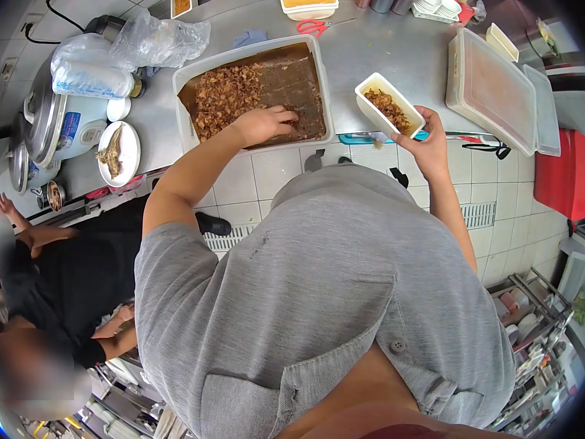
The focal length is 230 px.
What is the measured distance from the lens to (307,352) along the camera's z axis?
14.1 centimetres

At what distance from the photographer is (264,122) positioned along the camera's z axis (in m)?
0.438

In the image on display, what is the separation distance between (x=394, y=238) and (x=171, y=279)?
22.1cm

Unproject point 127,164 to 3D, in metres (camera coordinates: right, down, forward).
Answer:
(-0.564, -0.190, 0.602)

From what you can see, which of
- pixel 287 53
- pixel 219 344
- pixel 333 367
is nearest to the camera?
pixel 333 367

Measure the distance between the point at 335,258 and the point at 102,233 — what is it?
0.945 metres

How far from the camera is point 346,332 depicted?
147mm

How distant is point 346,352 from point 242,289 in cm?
10.4

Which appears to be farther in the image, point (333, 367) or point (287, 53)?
point (287, 53)

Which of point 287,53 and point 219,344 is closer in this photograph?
point 219,344

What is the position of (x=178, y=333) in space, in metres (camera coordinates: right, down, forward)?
(-0.092, 0.094, 0.150)

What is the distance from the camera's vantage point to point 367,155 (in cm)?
126.2

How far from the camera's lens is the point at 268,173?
1.388 m

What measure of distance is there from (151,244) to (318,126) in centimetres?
46.2

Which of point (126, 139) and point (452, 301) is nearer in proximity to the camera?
point (452, 301)

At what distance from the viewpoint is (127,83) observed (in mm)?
431

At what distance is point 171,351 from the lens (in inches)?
5.50

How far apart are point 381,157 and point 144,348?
136.6 centimetres

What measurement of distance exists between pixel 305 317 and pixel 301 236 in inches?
2.99

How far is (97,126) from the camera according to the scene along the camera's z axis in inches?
19.91

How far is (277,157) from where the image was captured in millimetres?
1334

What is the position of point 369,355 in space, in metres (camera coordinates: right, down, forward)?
(0.059, 0.101, 0.139)

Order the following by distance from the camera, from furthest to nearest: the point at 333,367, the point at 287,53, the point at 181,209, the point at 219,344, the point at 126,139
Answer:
the point at 126,139 > the point at 287,53 > the point at 181,209 > the point at 219,344 > the point at 333,367
